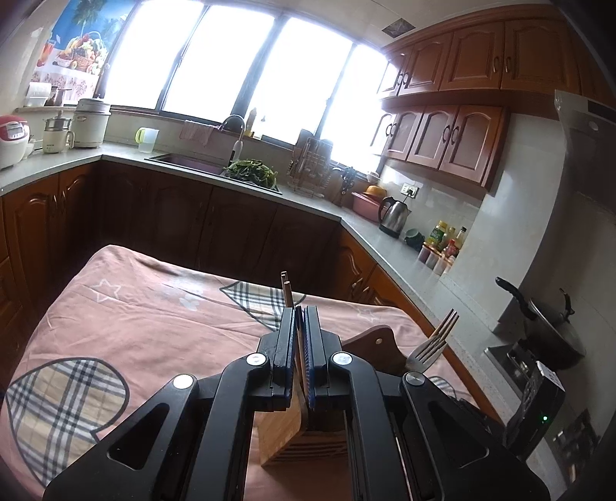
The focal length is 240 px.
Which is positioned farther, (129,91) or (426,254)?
(129,91)

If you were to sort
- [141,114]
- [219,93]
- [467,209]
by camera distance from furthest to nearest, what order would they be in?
[219,93], [141,114], [467,209]

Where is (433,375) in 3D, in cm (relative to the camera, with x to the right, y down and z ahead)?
(29.5, 26.5, 40.0)

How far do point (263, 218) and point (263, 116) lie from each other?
0.87 metres

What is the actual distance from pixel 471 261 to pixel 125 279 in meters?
1.12

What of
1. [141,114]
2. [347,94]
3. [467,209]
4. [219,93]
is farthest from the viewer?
[347,94]

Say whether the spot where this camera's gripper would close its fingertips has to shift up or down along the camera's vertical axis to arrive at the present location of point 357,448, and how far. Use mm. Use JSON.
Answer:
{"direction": "down", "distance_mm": 16}

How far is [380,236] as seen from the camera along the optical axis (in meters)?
1.25

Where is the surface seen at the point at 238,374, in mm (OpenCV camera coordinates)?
(-20, 41, 71)

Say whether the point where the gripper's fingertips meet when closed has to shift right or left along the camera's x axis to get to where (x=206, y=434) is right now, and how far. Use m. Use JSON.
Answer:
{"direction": "left", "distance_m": 0.023}

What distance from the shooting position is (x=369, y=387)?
0.06 metres

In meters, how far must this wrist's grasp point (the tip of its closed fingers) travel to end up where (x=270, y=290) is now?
0.39

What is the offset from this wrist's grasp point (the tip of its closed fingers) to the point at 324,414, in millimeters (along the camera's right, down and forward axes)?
(24, 100, 35)

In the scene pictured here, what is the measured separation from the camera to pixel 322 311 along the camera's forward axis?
0.51m

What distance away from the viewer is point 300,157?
1.48 m

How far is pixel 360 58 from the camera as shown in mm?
1521

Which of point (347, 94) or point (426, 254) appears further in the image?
point (347, 94)

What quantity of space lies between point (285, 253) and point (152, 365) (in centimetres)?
113.1

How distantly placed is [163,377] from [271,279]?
119.0 centimetres

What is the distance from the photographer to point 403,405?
6.3 cm

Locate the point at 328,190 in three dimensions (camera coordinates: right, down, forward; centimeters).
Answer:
(22.8, -44.9, 167.9)

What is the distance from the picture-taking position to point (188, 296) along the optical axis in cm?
39.4

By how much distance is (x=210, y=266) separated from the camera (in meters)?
1.32

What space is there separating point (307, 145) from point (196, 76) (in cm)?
112.5

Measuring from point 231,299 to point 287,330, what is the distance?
36.3 cm

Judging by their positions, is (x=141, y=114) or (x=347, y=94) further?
(x=347, y=94)

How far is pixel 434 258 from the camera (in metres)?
1.03
